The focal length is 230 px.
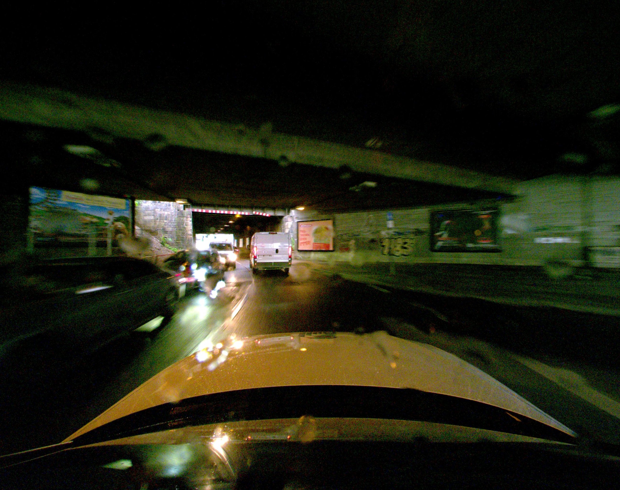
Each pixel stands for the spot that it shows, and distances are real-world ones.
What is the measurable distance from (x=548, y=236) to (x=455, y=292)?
10.9m

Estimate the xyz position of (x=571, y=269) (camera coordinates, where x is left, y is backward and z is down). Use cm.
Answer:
(-1242, -1123, 122)

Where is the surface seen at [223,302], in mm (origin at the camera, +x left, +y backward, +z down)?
(2504, -6360, 1589)

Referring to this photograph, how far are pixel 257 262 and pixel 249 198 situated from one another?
16.0ft

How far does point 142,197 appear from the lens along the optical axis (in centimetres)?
1371

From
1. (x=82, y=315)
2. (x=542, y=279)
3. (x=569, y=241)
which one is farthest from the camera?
(x=569, y=241)

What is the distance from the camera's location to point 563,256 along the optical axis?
12.8 m

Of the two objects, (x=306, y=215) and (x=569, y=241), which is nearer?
(x=569, y=241)

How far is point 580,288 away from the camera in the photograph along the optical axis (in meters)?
6.81

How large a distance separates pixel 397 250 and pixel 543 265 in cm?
801

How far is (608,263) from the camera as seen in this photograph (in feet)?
38.5

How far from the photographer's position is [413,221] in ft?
54.9

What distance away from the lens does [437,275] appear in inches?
382

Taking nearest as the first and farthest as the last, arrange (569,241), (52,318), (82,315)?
(52,318), (82,315), (569,241)

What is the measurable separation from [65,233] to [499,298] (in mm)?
17898

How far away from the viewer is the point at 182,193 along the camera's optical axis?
42.2 ft

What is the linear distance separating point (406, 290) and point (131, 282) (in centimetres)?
716

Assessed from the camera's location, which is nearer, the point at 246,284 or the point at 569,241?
the point at 246,284

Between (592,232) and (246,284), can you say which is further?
(592,232)

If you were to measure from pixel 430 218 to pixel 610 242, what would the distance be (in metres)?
8.50

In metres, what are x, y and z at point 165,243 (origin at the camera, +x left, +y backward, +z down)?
(12.38, -19.30, -0.01)

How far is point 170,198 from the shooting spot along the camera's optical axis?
14.2m

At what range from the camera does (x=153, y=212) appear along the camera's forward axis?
1923 centimetres
